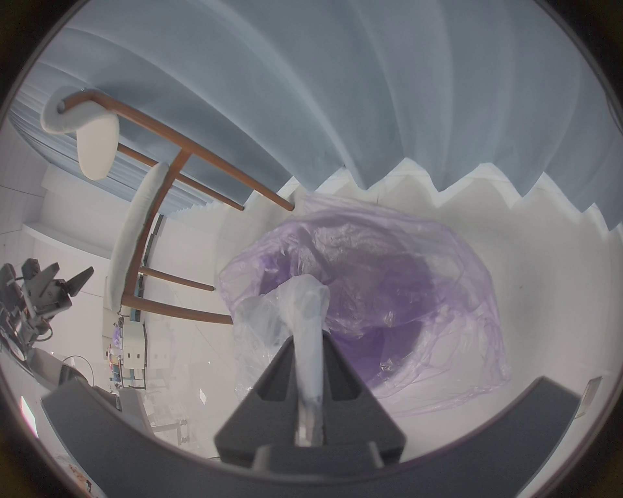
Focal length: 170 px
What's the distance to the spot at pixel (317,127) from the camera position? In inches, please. 13.8 in
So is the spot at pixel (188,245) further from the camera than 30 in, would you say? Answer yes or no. Yes
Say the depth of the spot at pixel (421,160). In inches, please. 12.2 in
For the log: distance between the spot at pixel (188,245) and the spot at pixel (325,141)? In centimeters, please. 121.0 cm
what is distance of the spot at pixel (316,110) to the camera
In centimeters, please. 22.4 cm
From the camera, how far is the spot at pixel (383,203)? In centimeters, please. 42.8 cm
